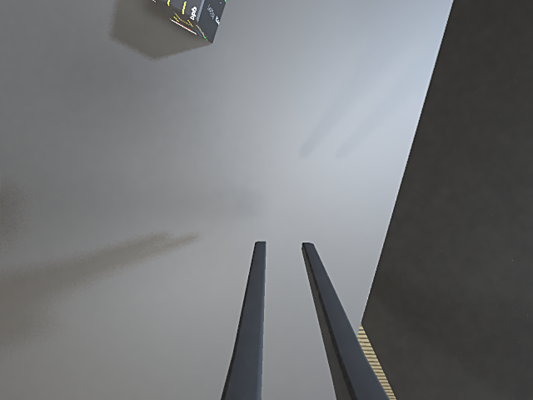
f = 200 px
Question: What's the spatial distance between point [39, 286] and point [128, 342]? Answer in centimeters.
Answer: 11.3 centimeters

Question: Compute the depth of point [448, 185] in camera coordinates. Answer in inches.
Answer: 20.6 inches

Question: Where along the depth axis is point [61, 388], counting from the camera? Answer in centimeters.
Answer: 27.4 centimeters

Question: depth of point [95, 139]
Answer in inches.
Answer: 6.3 inches

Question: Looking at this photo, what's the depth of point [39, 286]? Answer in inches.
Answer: 8.4 inches

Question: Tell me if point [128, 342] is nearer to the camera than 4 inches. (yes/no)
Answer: no

